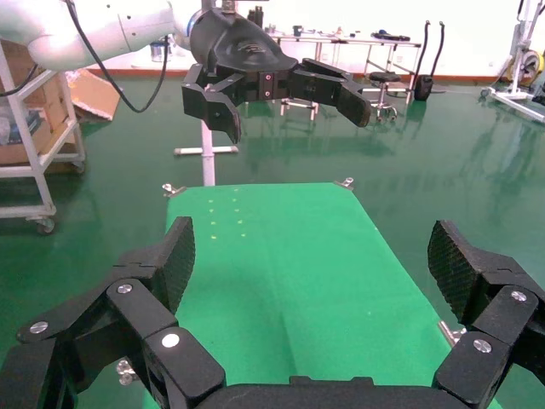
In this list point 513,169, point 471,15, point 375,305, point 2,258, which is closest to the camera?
point 375,305

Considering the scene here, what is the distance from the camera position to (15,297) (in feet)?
5.12

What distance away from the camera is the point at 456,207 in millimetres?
2274

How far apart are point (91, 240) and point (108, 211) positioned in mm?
244

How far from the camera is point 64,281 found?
1633mm

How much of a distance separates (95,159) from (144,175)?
1.465ft

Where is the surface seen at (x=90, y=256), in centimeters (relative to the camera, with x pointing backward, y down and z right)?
(-176.9, 24.1, -84.7)

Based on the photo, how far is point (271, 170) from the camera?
8.816 feet

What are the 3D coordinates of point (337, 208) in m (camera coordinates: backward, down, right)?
(-1.109, 0.012, 0.197)

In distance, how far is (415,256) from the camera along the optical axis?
1907 millimetres

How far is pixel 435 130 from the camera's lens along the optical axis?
3277mm

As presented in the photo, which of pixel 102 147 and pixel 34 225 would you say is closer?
pixel 34 225

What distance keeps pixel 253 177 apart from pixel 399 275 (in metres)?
1.83

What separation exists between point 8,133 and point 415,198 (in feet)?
7.25

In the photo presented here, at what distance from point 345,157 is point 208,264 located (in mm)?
2148

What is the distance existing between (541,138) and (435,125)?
903 mm

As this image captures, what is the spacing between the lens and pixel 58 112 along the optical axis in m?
2.07

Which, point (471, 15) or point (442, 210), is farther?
point (471, 15)

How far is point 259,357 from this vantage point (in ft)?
2.30

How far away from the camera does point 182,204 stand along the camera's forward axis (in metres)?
1.11

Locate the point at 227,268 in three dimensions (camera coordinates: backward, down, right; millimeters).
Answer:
(-895, 154, -106)

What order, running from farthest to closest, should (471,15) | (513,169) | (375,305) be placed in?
1. (471,15)
2. (513,169)
3. (375,305)
